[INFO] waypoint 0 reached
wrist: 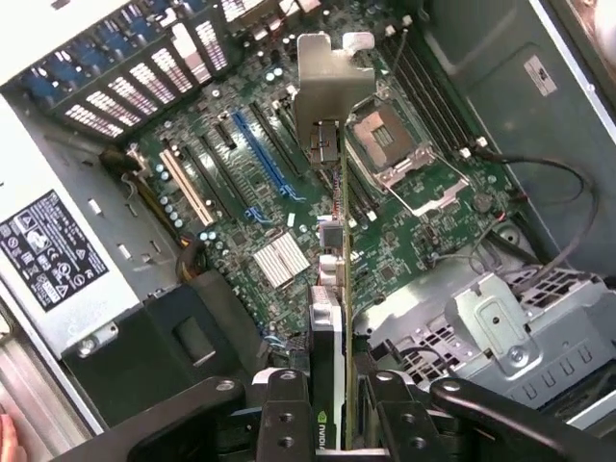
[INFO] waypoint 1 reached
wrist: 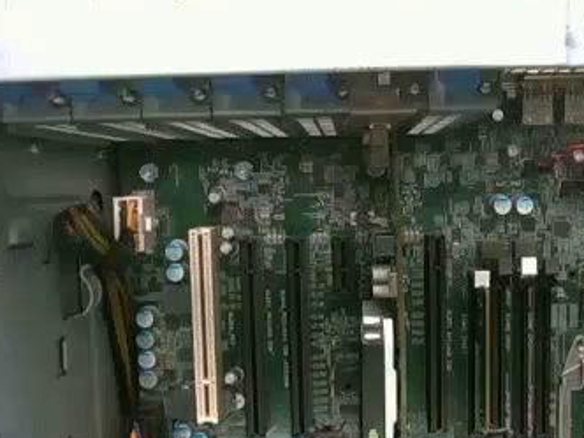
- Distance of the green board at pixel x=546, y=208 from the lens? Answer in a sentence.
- The depth is 30.0cm.
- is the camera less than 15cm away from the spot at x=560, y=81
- no
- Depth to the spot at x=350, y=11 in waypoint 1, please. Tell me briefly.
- 15.6cm.
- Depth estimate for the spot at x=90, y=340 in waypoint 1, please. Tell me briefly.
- Around 29.0cm.
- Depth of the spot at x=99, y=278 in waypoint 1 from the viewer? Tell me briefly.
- 29.2cm or so.
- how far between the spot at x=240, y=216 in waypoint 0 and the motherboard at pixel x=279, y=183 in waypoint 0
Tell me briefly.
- Roughly 5.3cm in a straight line.
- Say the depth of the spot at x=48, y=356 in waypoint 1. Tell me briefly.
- 25.2cm from the camera.
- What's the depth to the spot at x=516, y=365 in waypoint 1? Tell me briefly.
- Estimated at 30.3cm.
